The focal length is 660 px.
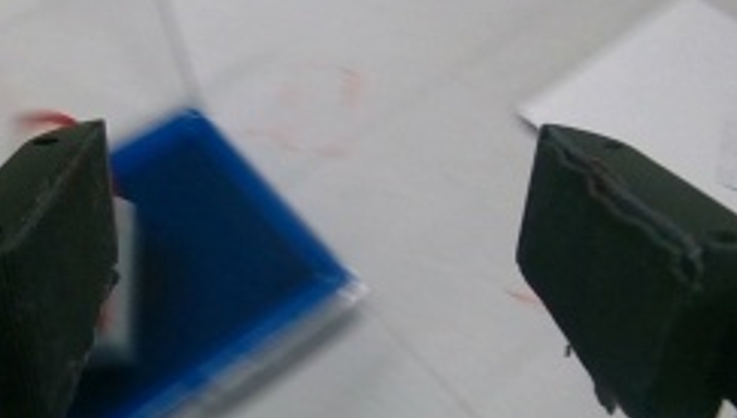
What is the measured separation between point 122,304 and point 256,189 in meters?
0.05

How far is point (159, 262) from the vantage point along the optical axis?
0.606 ft

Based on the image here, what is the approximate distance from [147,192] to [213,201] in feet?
0.07

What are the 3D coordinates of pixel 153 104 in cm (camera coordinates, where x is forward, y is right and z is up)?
(23.5, -7.9, 3.9)

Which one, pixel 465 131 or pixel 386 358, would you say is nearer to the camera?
pixel 386 358

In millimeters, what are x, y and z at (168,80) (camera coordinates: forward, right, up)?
(243, -76, 49)

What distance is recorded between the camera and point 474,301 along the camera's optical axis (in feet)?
0.68

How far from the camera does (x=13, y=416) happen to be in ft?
0.24

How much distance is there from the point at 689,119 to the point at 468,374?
5.31 inches

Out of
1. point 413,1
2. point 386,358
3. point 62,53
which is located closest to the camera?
point 386,358

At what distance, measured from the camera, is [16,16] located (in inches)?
9.92

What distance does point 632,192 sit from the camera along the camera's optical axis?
0.308ft

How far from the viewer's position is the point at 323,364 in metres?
0.19

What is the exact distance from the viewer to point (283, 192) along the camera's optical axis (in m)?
0.22

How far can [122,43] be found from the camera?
0.823ft

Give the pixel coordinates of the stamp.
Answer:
(116,283)

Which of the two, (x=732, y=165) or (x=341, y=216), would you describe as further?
(x=732, y=165)

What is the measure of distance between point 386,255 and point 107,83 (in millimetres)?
124
